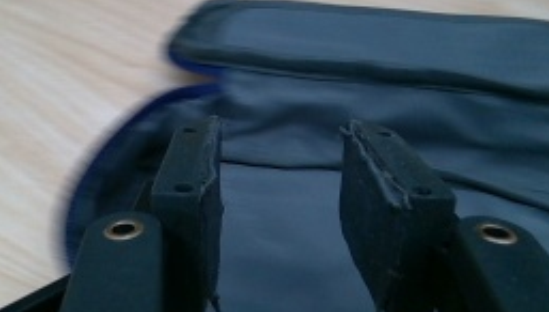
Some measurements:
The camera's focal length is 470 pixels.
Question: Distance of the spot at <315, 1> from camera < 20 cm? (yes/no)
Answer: No.

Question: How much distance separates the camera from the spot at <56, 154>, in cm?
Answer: I'd estimate 21.3 cm.

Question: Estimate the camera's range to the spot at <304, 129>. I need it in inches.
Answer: Its depth is about 8.2 in.

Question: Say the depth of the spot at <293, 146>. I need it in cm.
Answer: Estimated at 20.8 cm.

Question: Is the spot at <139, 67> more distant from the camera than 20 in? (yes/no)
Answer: No.

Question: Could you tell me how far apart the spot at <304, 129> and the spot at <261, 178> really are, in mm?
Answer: roughly 31 mm

